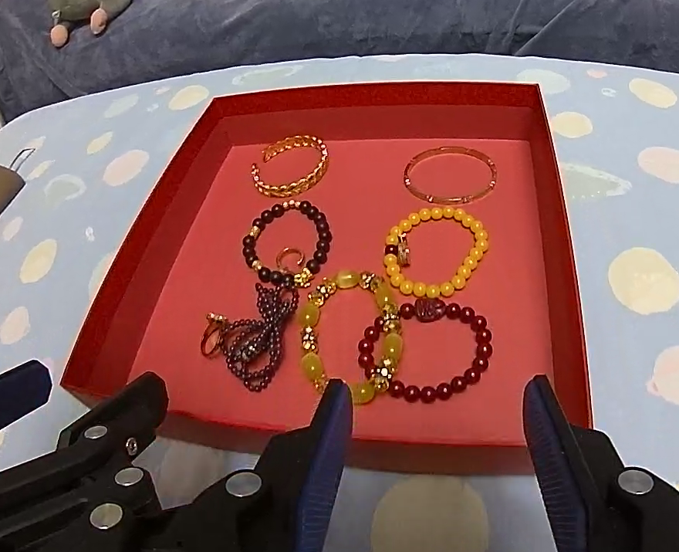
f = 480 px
Query: Which one is less deep in the scene, the spot at (363, 145) or the spot at (255, 539)?
Result: spot at (255, 539)
Query: what is distance between the spot at (128, 148) and the spot at (363, 145)
I need it in centimetres. Leave out the unit.
Result: 24.0
Query: Please tell me the depth of the spot at (549, 452) as seen from the camera. I need it in centimetres. Leave out the unit.
Result: 8.9
Query: the spot at (423, 370) further than 13 cm from cam
(yes/no)
Result: yes
